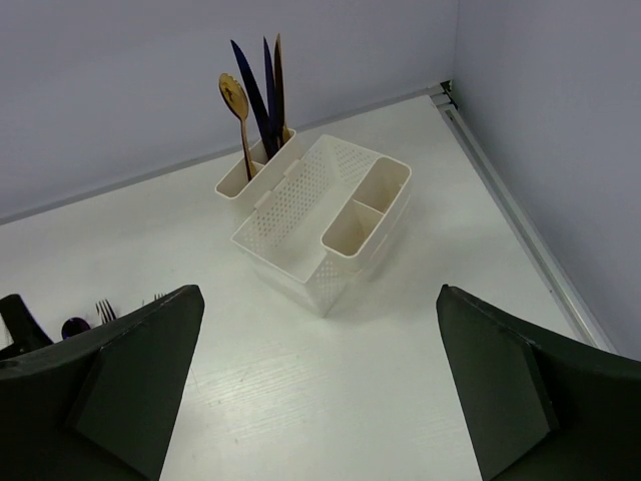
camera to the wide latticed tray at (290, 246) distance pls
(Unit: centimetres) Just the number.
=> 57.1
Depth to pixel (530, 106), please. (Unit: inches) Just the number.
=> 19.6
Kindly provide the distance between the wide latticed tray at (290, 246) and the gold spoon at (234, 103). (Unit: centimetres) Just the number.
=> 20.8
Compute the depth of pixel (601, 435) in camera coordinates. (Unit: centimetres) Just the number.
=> 6.1
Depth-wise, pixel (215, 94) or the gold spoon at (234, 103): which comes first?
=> gold spoon at (234, 103)
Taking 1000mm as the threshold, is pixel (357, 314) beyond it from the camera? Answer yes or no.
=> no
